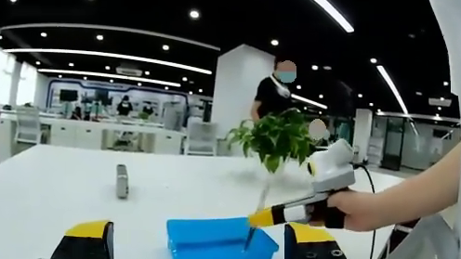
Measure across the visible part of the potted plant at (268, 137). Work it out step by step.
Actual size ≈ 22.7 cm
Opposite edges: (262, 118), (280, 170)
Size in pixels = sqrt((280 - 262)^2 + (170 - 118)^2) = 55 px
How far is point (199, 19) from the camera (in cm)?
301.8
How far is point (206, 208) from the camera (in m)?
0.51
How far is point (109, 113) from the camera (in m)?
4.94
